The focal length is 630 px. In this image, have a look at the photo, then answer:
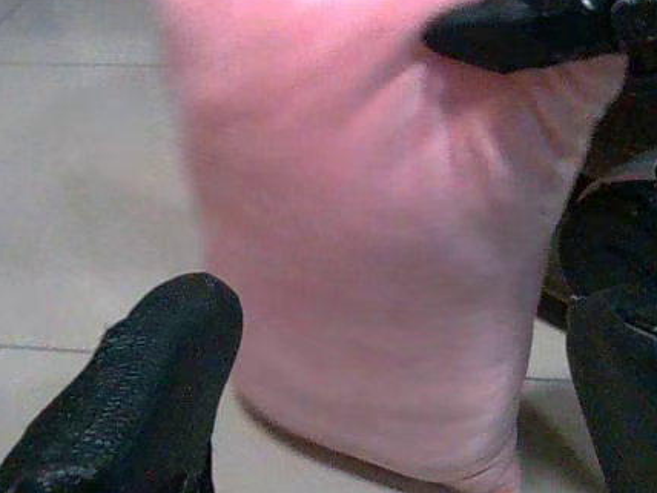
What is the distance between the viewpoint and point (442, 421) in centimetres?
46.1

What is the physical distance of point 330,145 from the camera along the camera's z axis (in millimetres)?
360

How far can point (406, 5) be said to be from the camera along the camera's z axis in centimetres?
31.8

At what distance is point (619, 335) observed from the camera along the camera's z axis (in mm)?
86

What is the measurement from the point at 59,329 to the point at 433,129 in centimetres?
49.7

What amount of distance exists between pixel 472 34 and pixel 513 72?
1.20 inches

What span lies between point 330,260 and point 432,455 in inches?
7.51

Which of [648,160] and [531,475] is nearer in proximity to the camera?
[648,160]

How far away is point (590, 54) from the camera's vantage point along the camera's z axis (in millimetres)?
264

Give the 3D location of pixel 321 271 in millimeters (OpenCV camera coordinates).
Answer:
(-4, 16, 411)

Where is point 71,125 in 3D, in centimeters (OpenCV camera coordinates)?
(-37.0, -17.5, 92.2)

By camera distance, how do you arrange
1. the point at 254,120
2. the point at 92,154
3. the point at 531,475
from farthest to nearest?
1. the point at 92,154
2. the point at 531,475
3. the point at 254,120

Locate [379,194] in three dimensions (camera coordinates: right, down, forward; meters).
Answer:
(0.030, -0.029, 0.357)

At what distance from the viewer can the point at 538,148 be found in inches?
12.85

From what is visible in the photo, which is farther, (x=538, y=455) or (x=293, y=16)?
(x=538, y=455)

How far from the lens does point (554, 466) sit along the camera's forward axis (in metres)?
0.538

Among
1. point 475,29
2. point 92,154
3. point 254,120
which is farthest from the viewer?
point 92,154

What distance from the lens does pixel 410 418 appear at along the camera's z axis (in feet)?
1.543

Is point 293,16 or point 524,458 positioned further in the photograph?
point 524,458

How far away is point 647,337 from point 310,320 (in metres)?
0.375

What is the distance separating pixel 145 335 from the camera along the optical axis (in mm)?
78

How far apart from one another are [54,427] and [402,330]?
36.6cm

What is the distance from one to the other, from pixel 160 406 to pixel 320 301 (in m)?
0.361
